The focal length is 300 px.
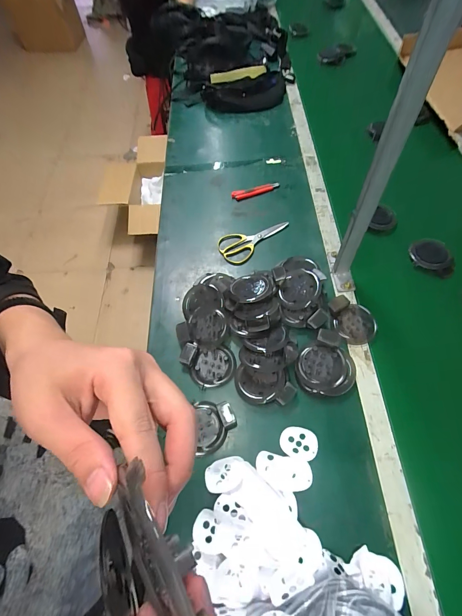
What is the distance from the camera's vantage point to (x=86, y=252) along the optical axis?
70.95 inches

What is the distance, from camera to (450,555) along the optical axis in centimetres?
66.5

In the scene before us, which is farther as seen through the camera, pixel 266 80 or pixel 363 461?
pixel 266 80

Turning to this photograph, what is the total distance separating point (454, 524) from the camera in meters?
0.675

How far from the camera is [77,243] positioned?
186.3 cm

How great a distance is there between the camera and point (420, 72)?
1.203 feet

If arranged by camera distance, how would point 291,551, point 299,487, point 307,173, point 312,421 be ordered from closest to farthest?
point 291,551 < point 299,487 < point 312,421 < point 307,173

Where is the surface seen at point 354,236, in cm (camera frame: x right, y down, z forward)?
(24.2, -13.8, 59.8)

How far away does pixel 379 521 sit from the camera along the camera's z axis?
1.441 feet

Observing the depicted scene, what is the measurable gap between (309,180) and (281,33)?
2.522 feet

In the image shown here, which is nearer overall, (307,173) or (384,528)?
(384,528)

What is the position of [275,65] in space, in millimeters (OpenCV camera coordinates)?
(166, -884, 1158)

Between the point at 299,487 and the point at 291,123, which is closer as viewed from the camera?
the point at 299,487

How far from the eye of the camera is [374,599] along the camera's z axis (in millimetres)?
357

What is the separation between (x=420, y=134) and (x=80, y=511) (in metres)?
1.272

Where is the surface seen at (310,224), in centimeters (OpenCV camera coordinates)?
(20.1, -20.8, 77.4)

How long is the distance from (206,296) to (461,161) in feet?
2.852

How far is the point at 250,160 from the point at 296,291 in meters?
0.483

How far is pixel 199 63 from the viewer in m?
1.089

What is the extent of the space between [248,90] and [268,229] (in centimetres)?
64.1

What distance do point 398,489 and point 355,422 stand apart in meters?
0.112

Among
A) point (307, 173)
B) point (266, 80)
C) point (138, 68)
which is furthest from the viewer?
point (138, 68)

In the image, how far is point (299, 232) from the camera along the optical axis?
0.757 m
